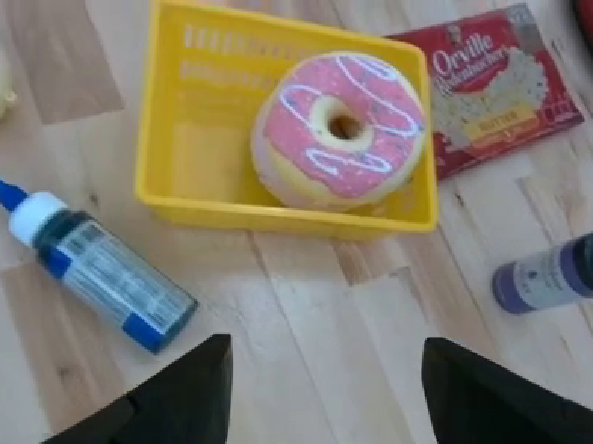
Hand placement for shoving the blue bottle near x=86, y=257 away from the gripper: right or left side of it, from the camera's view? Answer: right
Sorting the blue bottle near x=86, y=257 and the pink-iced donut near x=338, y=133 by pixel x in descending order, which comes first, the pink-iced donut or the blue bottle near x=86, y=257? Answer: the pink-iced donut
